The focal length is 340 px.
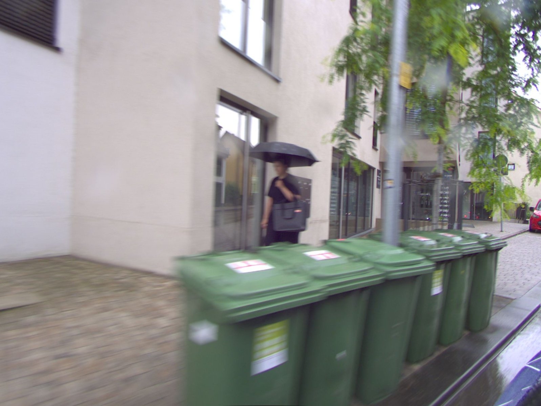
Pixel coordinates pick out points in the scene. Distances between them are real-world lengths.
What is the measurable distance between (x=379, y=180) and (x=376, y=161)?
1038 millimetres

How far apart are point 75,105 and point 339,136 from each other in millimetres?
4760

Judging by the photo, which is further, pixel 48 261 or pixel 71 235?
pixel 71 235

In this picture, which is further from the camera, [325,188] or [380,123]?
[325,188]

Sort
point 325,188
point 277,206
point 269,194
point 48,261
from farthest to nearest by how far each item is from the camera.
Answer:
point 325,188, point 48,261, point 269,194, point 277,206

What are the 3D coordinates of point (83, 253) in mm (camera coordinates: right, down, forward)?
(-3306, 856, 5897)

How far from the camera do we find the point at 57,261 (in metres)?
5.52

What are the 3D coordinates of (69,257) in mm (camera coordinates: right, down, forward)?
(-3456, 910, 5753)

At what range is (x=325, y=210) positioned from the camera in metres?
9.18

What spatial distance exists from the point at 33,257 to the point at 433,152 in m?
13.8

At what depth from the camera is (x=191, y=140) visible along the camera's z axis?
4.67 metres

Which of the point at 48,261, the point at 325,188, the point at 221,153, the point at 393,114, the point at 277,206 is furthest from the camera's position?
the point at 325,188

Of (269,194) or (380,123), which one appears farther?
(380,123)

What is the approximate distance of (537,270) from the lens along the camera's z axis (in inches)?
293

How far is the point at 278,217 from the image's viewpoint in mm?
4543

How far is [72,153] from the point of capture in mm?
6068

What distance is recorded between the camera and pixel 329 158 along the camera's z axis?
9271mm

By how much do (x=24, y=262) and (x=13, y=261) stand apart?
21cm

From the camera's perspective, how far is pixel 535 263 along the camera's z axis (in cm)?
835

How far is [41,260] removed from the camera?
545 cm

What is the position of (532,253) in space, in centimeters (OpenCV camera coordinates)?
(755, 140, 978)

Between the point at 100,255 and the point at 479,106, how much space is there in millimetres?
6387

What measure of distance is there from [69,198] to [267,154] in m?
3.84
